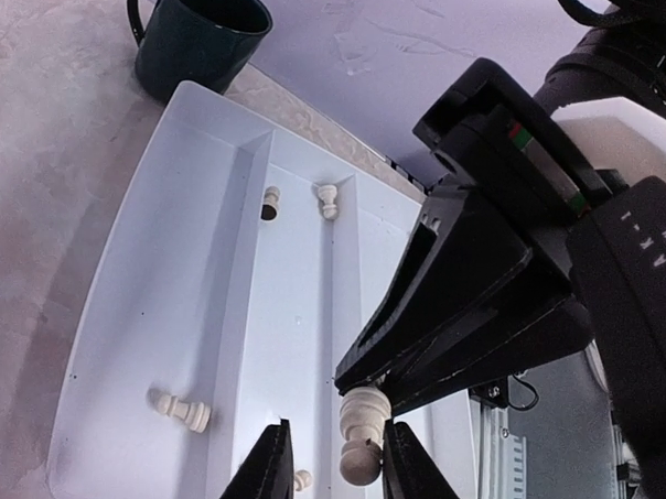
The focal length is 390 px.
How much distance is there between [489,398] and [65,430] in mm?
343

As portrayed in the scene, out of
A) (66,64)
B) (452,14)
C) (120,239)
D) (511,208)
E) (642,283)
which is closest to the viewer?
(642,283)

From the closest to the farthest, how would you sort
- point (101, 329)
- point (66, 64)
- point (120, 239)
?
1. point (101, 329)
2. point (120, 239)
3. point (66, 64)

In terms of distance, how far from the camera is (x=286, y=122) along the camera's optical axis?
35.9cm

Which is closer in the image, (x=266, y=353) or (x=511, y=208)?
(x=511, y=208)

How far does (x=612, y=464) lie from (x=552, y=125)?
72.4cm

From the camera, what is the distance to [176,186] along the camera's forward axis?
0.242 m

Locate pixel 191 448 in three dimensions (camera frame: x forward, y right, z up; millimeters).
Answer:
(173, -72, -102)

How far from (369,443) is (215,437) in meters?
0.119

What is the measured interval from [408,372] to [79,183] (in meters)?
0.211

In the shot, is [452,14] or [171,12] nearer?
[171,12]

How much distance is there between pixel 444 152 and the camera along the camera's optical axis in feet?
0.314

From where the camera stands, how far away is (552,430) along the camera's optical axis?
1.311ft

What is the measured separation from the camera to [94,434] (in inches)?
5.78

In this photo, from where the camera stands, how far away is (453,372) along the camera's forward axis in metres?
0.110

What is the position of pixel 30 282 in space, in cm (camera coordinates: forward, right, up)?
(15.9, -15.7, -1.7)

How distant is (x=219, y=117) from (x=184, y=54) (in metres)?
0.055

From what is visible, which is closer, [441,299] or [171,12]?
[441,299]

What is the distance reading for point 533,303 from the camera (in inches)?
3.84

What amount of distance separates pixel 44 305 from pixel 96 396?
5.3cm

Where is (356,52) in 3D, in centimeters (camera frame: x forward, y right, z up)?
(42.3, 2.8, 23.4)

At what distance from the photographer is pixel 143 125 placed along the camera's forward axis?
251mm

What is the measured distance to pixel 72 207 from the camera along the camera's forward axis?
0.192m
